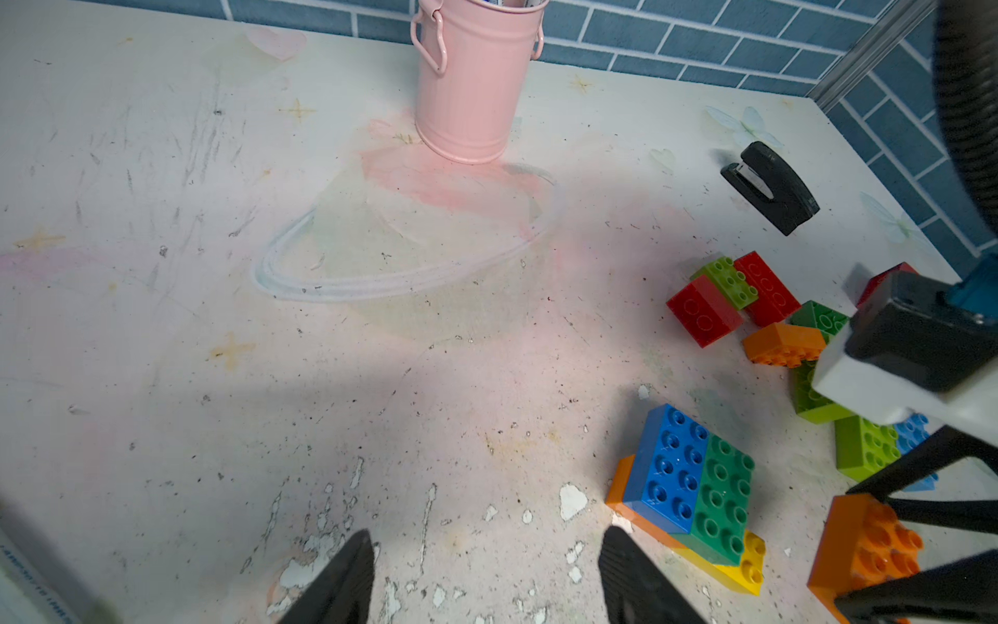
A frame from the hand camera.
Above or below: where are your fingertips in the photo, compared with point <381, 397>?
below
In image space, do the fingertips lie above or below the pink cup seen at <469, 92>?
below
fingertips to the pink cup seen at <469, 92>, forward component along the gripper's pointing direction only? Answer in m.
0.266 m
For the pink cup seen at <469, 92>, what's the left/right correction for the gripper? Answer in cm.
1.5 cm to the left
